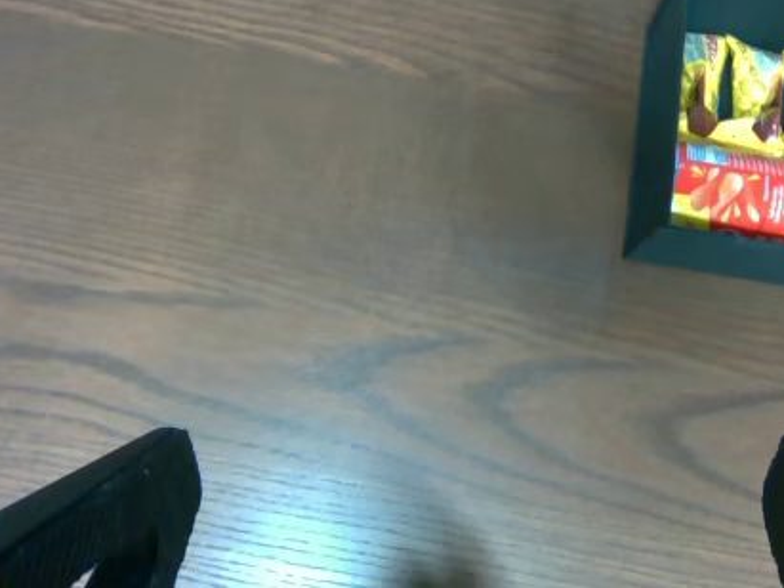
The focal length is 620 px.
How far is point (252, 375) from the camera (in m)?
0.388
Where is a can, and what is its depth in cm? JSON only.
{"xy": [763, 197], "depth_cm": 35.9}
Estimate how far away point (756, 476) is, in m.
0.383
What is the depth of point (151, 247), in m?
0.408
